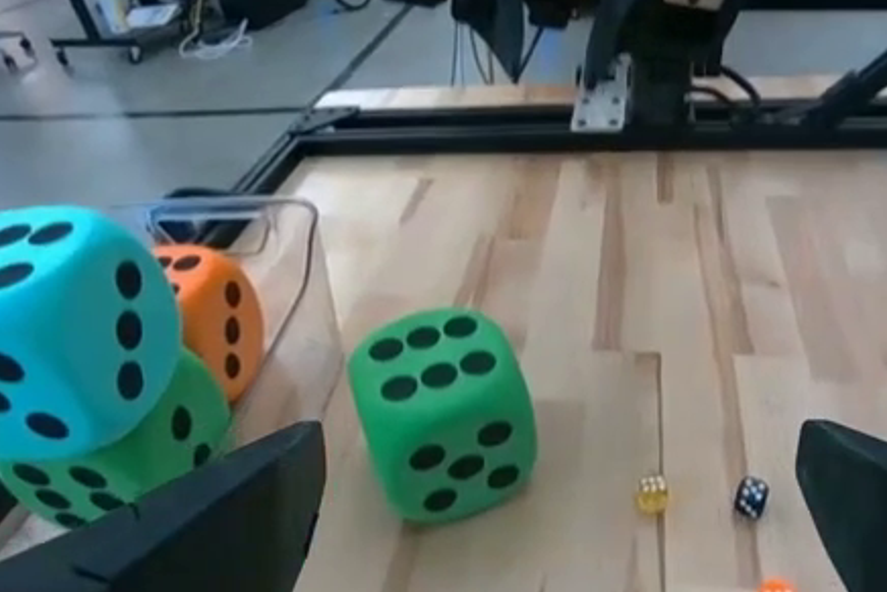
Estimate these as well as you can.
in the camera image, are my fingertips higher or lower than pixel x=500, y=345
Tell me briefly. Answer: In the camera image, the fingertips appear lower than pixel x=500, y=345.
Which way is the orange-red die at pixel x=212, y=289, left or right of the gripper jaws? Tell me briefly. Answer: Left, as far as I can tell.
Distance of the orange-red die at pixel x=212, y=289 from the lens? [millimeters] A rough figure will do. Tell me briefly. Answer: Roughly 383 mm.
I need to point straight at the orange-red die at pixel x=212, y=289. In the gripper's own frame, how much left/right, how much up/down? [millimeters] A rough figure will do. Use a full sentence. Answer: It's 182 mm left and 53 mm down in the gripper's frame.
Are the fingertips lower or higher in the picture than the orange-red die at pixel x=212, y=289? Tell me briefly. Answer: The fingertips are lower in the picture.
